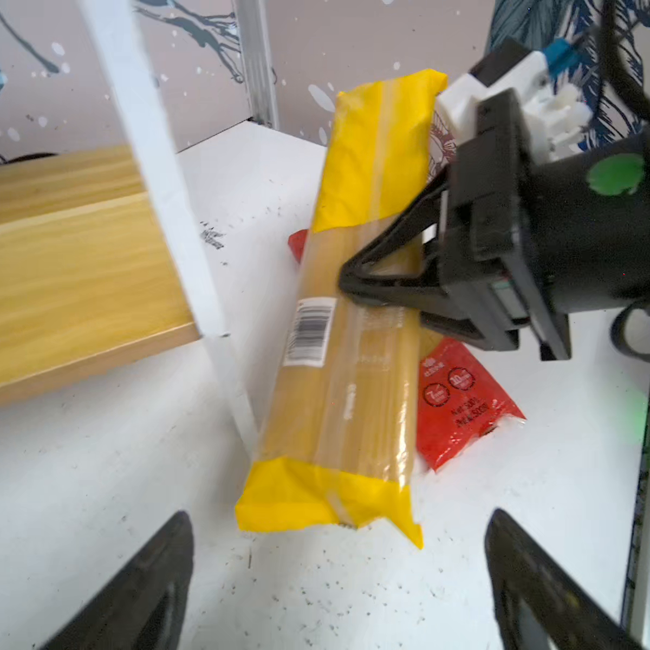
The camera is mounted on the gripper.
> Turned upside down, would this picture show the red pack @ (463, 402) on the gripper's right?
No
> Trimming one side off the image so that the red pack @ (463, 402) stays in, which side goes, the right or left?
Left
